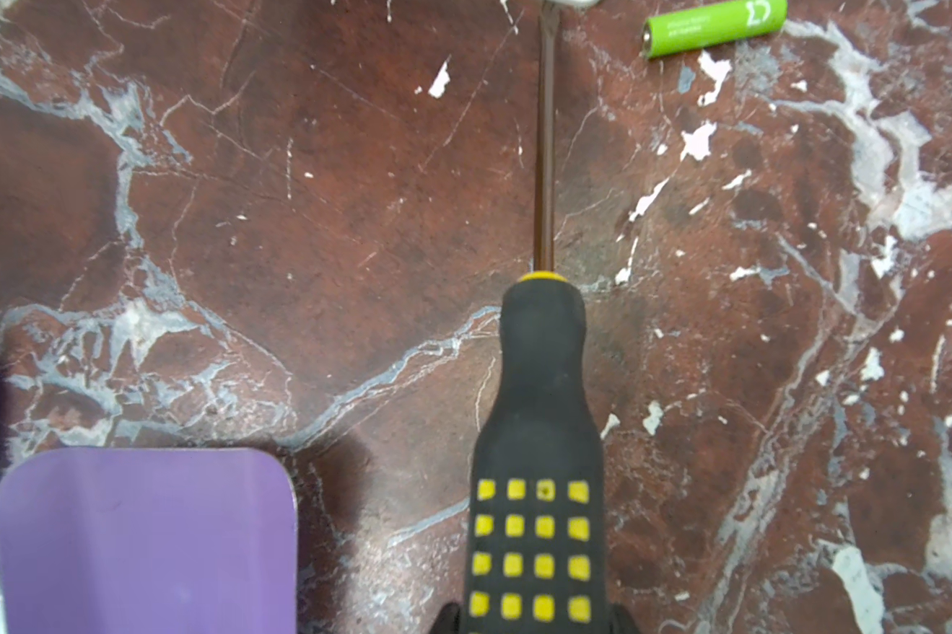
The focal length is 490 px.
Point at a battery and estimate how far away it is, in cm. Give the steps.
Location: (696, 27)
Opposite edges: (643, 39), (787, 8)
Apparent size = √((787 - 643)² + (39 - 8)²) = 147 px
Actual size ≈ 4.5 cm
Distance = focal length × actual size / apparent size = 490 × 4.5 / 147 = 15.0 cm
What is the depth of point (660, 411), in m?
0.144
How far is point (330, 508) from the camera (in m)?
0.140
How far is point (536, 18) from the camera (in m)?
0.157
